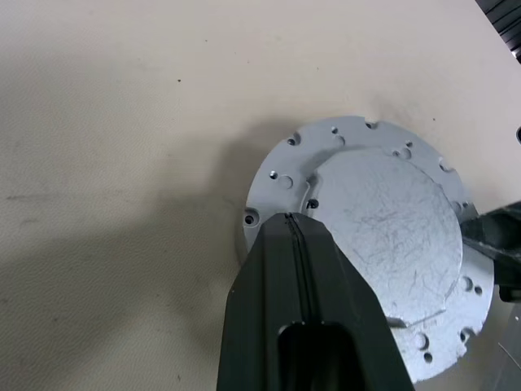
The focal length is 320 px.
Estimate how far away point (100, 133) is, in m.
0.12
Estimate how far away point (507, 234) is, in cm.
12.3
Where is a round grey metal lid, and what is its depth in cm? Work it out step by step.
Position in the image: (391, 203)
Edges: (275, 147), (486, 314)
Size in pixels = √((486 − 275)² + (314 − 147)²) = 269 px
Real size ≈ 9.7 cm
Depth = focal length × real size / size in pixels = 320 × 9.7 / 269 = 11.5 cm
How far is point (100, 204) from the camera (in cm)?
11.4
